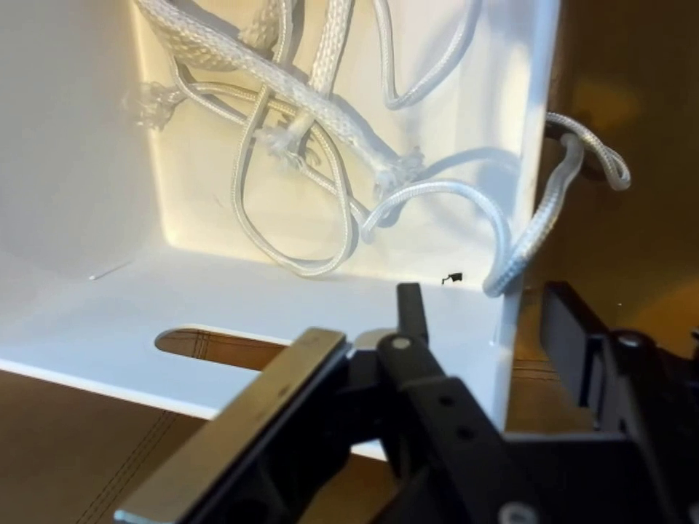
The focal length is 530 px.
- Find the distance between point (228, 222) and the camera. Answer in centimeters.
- 39.7 centimeters
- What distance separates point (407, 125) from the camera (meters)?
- 0.340 meters
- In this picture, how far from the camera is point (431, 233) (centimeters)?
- 35.5 centimeters
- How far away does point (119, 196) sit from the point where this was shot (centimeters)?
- 37.5 centimeters
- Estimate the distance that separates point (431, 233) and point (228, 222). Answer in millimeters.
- 149 millimeters
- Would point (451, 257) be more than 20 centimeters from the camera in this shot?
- Yes
